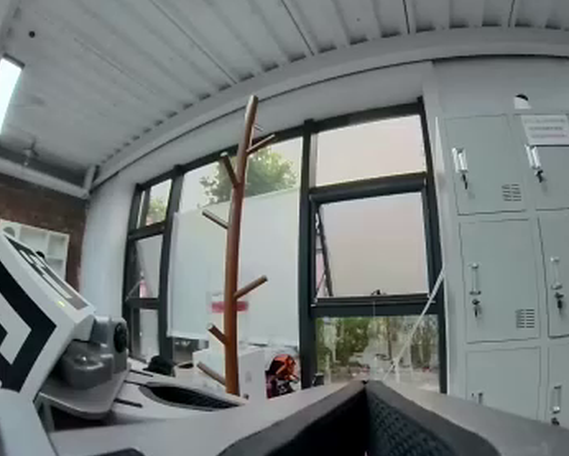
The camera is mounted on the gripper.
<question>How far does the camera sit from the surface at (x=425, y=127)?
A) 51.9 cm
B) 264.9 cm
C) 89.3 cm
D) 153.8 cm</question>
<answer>D)</answer>
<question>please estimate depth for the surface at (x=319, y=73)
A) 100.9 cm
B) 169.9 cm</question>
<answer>B)</answer>
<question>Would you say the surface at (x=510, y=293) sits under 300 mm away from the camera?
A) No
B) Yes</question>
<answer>A)</answer>
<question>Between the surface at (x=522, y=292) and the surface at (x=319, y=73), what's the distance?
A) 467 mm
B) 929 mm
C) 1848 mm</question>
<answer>C)</answer>
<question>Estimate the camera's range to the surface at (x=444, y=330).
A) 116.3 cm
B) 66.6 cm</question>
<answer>A)</answer>
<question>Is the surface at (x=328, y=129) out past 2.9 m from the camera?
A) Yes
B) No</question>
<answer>B)</answer>
